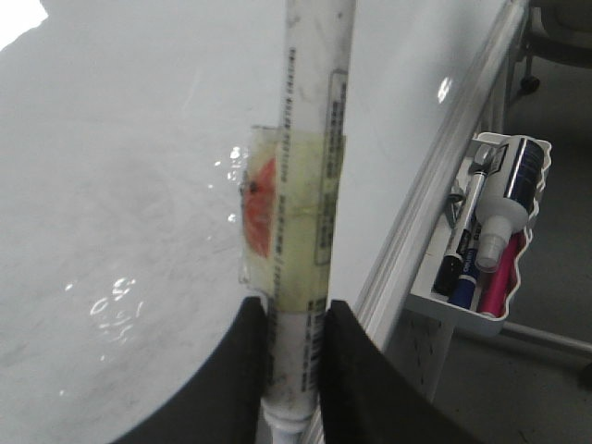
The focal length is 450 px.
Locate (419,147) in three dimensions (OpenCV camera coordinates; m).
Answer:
(0.069, -0.031, 0.255)

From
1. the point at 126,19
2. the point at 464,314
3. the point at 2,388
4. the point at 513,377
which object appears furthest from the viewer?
the point at 513,377

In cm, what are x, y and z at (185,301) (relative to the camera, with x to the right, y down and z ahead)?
(-3.9, 3.5, 16.2)

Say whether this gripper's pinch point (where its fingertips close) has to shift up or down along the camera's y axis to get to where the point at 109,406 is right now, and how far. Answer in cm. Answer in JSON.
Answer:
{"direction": "down", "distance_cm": 2.9}

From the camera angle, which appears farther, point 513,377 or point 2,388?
point 513,377

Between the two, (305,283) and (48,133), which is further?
(48,133)

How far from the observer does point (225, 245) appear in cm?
17.6

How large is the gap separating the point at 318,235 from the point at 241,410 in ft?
0.147

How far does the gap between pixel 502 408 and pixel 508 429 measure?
0.044 meters

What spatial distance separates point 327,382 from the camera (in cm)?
9.7

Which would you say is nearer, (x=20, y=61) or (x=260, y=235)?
(x=260, y=235)

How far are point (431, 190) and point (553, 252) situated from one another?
1.210 metres

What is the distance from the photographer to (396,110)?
25.4 centimetres

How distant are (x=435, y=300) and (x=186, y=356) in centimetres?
26.0

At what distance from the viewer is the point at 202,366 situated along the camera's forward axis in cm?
8.2

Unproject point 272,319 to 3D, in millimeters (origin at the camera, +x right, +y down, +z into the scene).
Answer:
(-6, 27, 108)

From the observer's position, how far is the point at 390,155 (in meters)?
0.241

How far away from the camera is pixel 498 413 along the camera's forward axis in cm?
103.2

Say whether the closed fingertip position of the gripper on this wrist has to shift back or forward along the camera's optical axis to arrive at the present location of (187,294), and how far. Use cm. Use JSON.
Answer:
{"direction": "forward", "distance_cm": 4.6}

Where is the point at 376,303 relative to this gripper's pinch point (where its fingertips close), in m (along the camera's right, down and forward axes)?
(0.035, 0.011, 0.083)

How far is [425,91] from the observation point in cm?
27.4

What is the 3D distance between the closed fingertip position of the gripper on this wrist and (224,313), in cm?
5.8

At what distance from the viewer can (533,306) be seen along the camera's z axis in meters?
1.169

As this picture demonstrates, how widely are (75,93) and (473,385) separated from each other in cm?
114.1

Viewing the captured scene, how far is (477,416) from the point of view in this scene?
1036mm

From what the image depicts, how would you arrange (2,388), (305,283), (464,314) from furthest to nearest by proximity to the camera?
1. (464,314)
2. (2,388)
3. (305,283)

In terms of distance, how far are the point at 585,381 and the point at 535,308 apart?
195 mm
